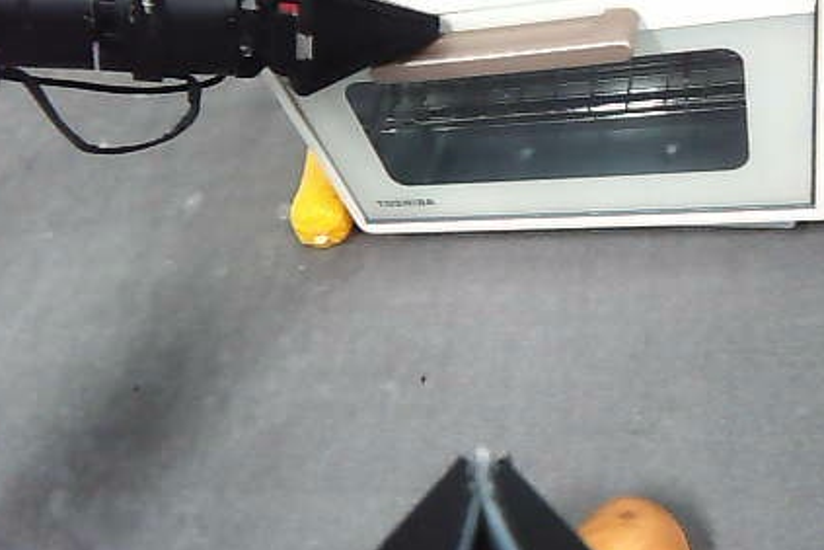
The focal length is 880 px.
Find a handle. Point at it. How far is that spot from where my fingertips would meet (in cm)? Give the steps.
Where the fingertips would meet: pixel (488, 476), depth ≈ 13.4 cm
Handle: pixel (579, 41), depth ≈ 41.1 cm
Forward = object depth - fingertip depth = 41.1 - 13.4 = 27.7 cm
Right of the fingertips ≈ 4.2 cm
Down from the fingertips ≈ -15.0 cm
Total distance = √(forward² + right² + down²) = √(27.7² + 4.2² + (-15.0)²) = 31.8 cm
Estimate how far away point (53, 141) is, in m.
0.803
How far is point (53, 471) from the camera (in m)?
0.592
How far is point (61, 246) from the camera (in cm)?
71.8
